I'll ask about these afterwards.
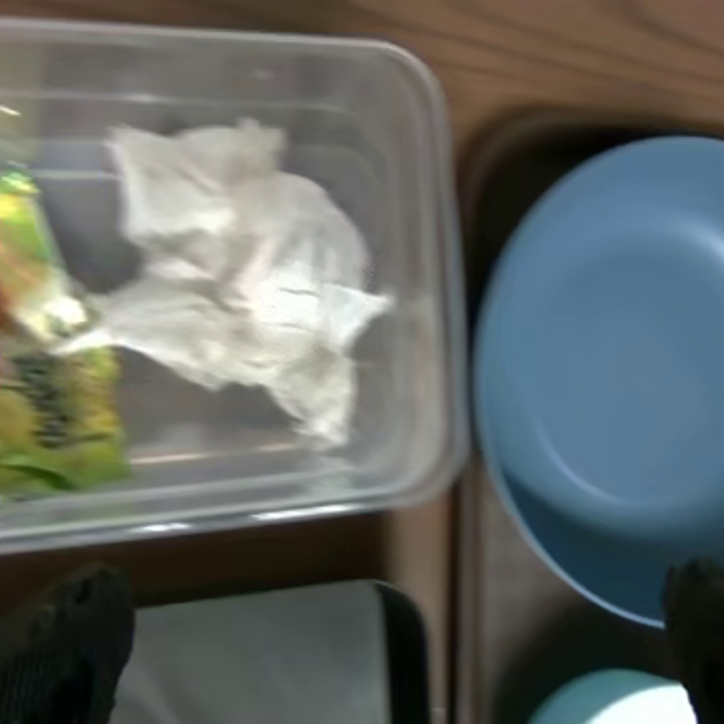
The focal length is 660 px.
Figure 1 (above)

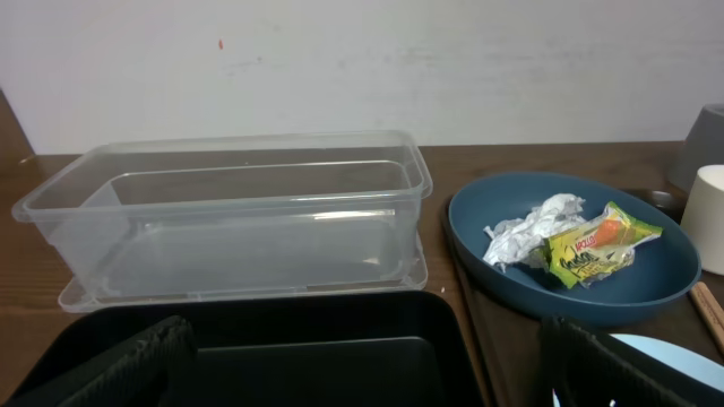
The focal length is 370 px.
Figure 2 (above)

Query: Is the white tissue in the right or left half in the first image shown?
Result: left
